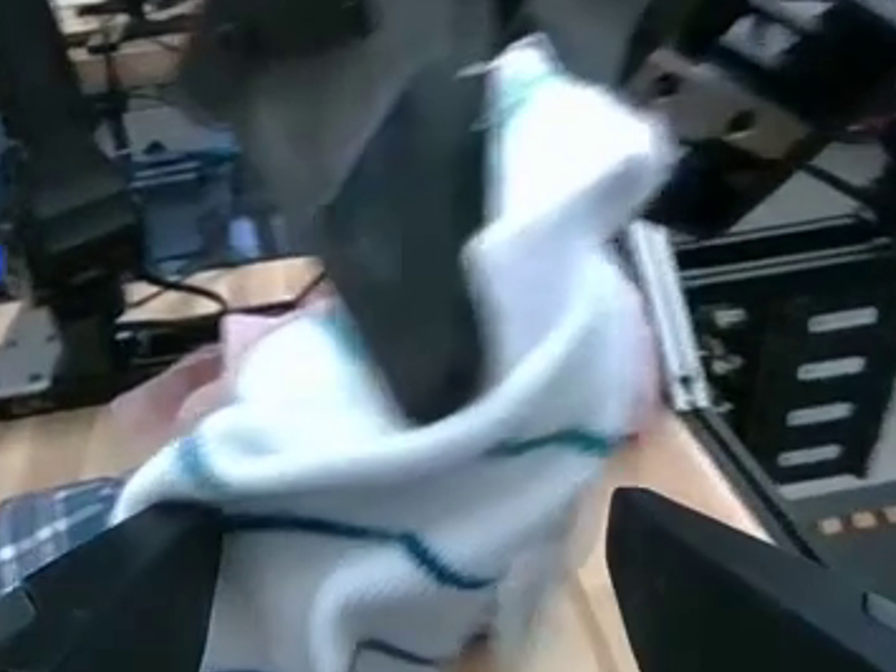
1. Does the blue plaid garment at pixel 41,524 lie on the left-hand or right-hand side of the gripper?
Going by the photo, left.
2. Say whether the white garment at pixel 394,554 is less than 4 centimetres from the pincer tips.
Yes
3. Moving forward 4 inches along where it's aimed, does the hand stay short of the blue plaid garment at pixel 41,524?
Yes
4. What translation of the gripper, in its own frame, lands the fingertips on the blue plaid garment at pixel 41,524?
It's 13.5 centimetres left, 11.4 centimetres down and 20.0 centimetres forward in the gripper's frame.
